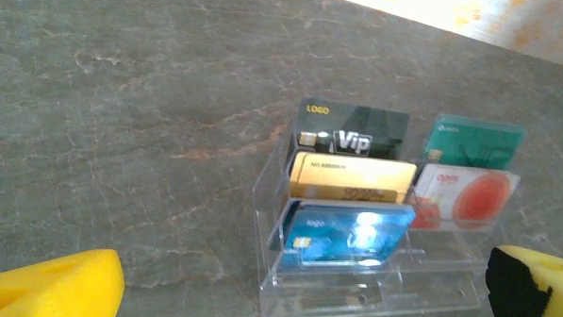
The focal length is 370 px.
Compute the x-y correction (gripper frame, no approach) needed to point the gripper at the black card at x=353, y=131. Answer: Right by 1.4 inches, then down by 1.5 inches.
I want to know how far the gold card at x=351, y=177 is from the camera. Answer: 9.7 inches.
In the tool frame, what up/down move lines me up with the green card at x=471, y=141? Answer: Down by 2.2 inches.
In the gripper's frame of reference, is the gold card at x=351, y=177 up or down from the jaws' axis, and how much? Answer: Down by 2.5 inches.
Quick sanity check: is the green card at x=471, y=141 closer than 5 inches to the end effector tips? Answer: Nope.
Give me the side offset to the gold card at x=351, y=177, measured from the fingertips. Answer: Right by 1.3 inches.
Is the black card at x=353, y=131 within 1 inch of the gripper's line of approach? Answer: Nope.
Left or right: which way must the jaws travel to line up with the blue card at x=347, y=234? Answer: Right.
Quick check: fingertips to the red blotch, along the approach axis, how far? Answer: 6.6 inches.
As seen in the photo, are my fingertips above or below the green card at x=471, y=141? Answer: Below.
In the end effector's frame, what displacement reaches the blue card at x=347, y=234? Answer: Right by 1.2 inches, then down by 3.9 inches, then forward by 4.9 inches.
